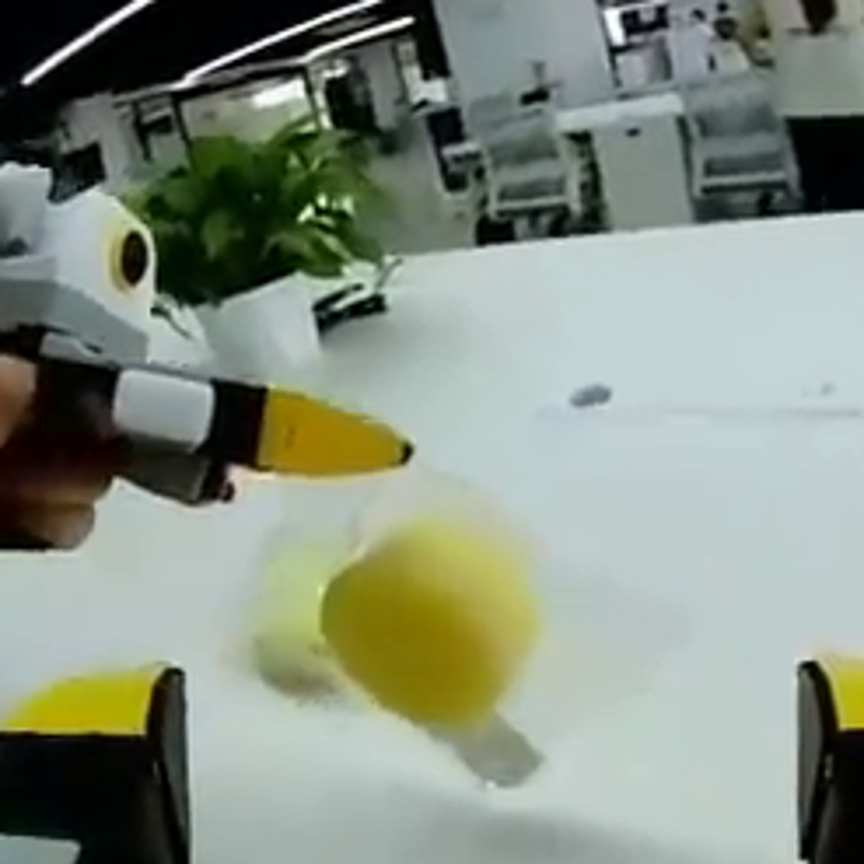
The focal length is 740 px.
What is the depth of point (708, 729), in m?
0.307
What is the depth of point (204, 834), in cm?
29.8
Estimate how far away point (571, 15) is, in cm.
552.7
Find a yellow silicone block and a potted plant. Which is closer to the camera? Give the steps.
Yellow silicone block: at (435, 610), depth ≈ 23.6 cm
Potted plant: at (271, 215), depth ≈ 83.2 cm
Compare the depths: 23.6 < 83.2
Closer: yellow silicone block
